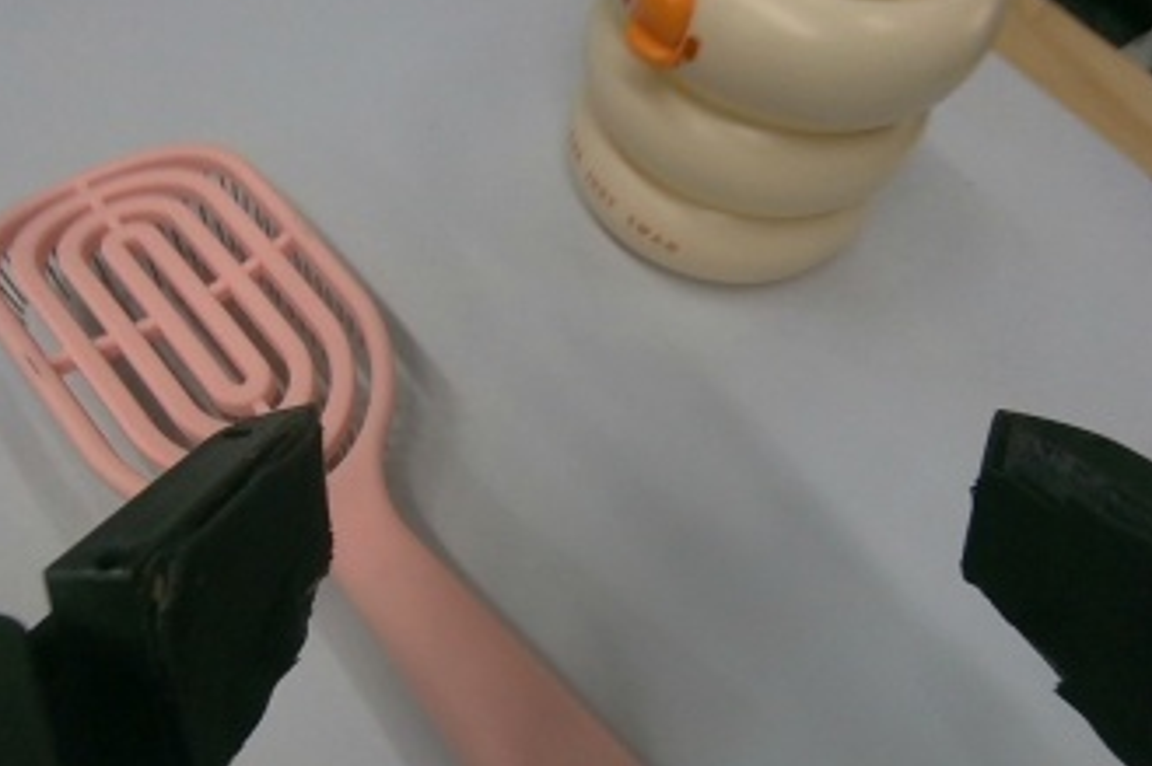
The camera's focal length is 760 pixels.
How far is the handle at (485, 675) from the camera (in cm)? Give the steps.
Actual size: about 2.4 cm
Endpoints: (437, 722), (523, 640)
Size in the image = sqrt((523 - 437)^2 + (722 - 640)^2) = 119 px
Depth = focal length * actual size / size in the image = 760 * 2.4 / 119 = 15.3 cm
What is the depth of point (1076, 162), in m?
0.302
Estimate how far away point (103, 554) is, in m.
0.062
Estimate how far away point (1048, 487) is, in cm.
7.9
